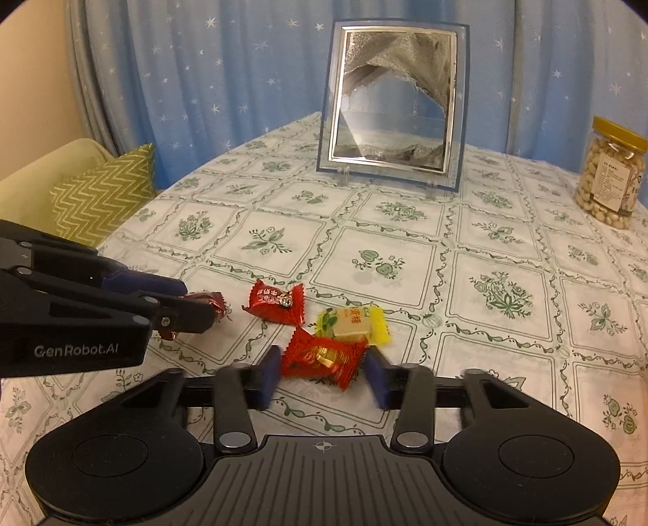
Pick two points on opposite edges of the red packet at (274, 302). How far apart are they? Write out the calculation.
Real size: about 3.6 cm
Edge pixels: (249, 300), (303, 305)
Apparent size = sqrt((303 - 249)^2 + (305 - 300)^2) = 54 px
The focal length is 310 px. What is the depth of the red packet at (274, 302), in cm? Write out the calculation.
Depth = focal length * real size / apparent size = 310 * 3.6 / 54 = 20.7 cm
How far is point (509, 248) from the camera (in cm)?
23.8
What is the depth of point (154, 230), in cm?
30.8
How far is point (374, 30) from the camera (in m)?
0.28
